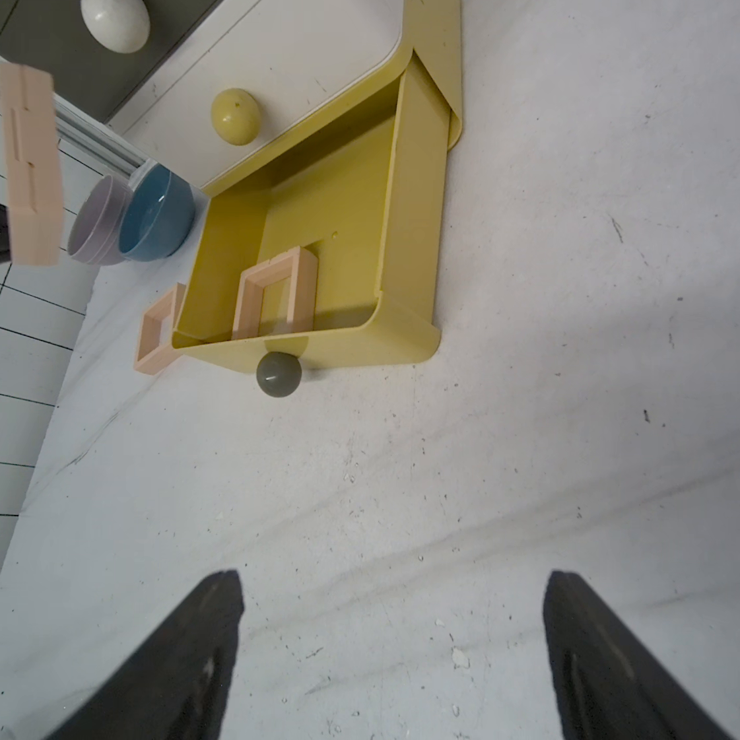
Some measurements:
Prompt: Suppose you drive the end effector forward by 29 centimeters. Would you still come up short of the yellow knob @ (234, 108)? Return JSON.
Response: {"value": false}

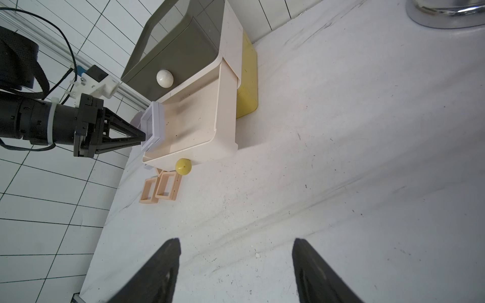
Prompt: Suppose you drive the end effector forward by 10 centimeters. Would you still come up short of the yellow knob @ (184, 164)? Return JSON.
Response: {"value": true}

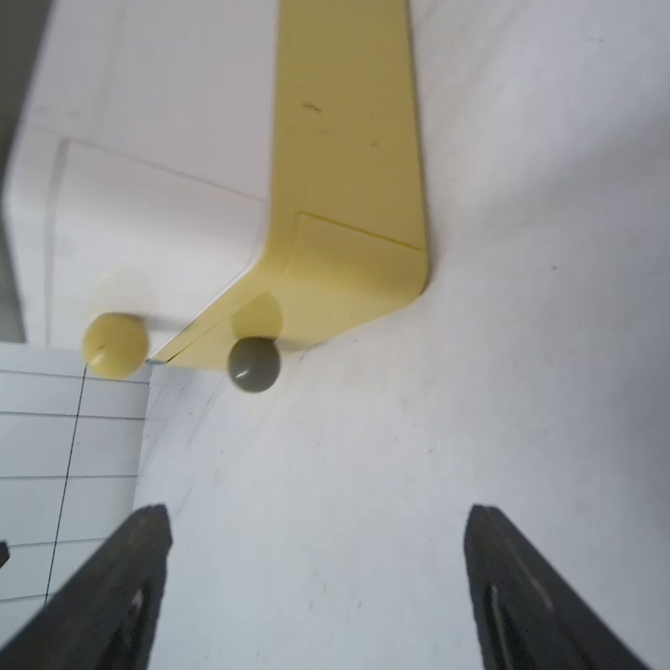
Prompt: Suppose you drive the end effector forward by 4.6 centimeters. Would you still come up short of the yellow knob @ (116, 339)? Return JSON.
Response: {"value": true}

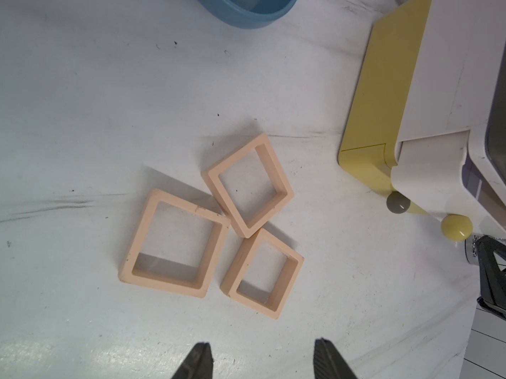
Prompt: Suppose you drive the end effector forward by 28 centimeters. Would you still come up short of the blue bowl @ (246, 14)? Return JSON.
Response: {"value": false}

